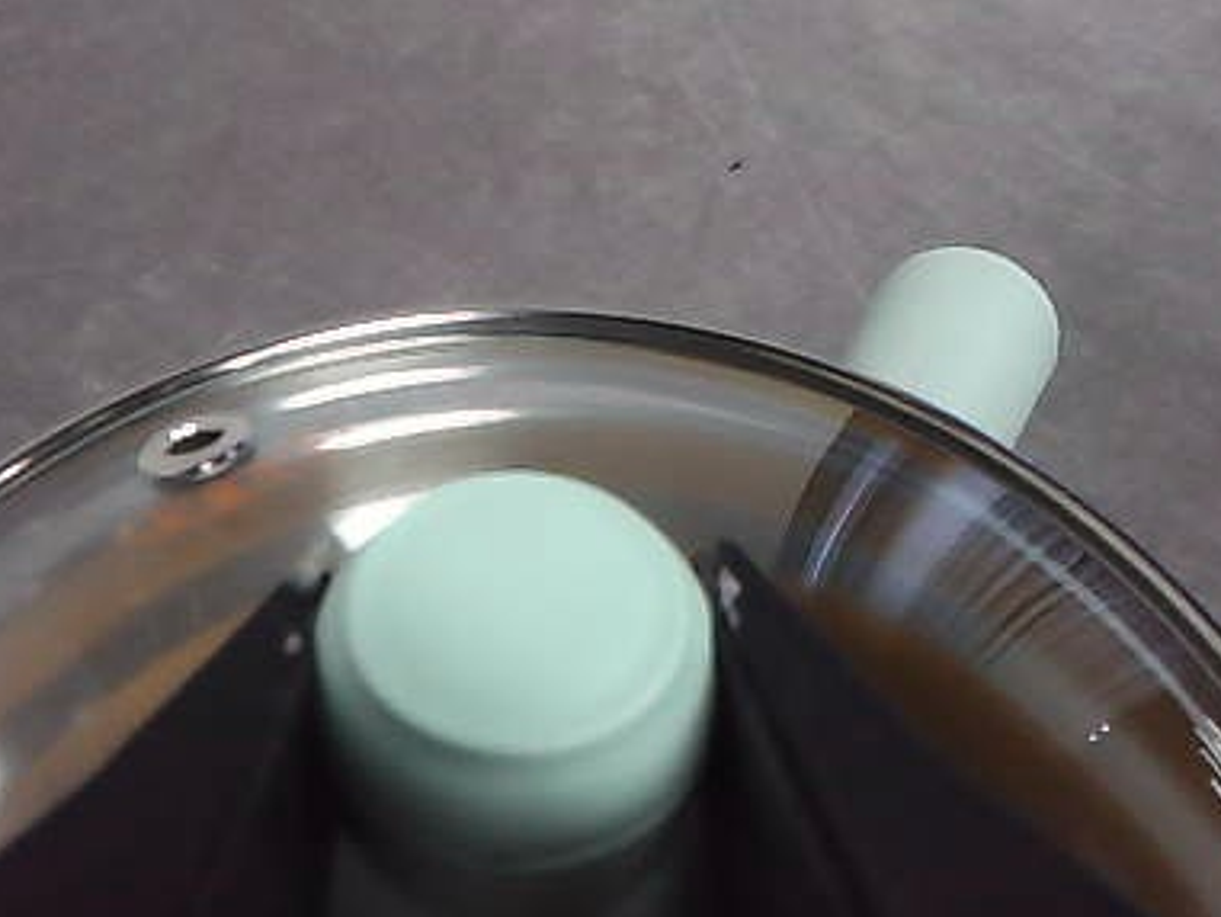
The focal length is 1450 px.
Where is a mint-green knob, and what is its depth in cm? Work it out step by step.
Position in the image: (511, 646)
Endpoints: (514, 472), (514, 870)
Apparent size = 870 - 472 = 398 px
True size ≈ 3.1 cm
Distance from the camera = focal length × true size / apparent size = 1450 × 3.1 / 398 = 11.3 cm
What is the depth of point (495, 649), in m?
0.108
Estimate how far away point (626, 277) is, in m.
0.440
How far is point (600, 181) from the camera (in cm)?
47.9
